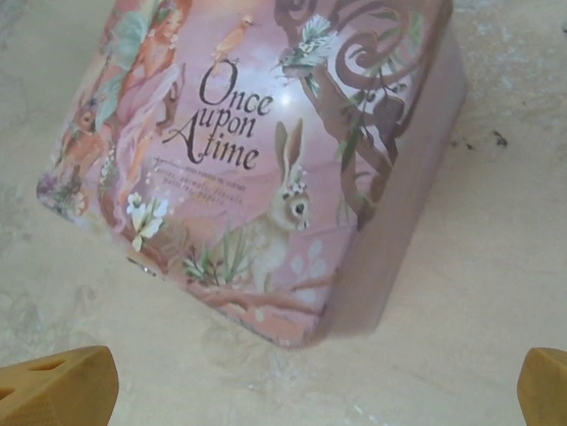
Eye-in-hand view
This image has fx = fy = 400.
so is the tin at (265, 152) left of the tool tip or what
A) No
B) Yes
B)
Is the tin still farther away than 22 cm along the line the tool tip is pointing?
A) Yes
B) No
B)
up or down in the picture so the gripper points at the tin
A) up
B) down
A)
